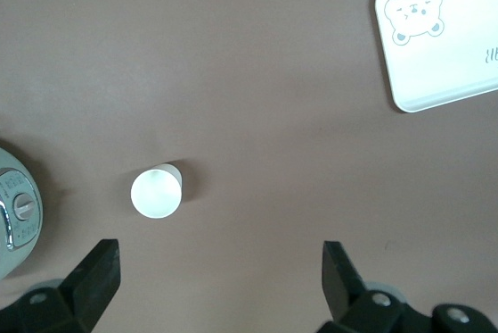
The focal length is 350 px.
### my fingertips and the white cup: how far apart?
0.374 m

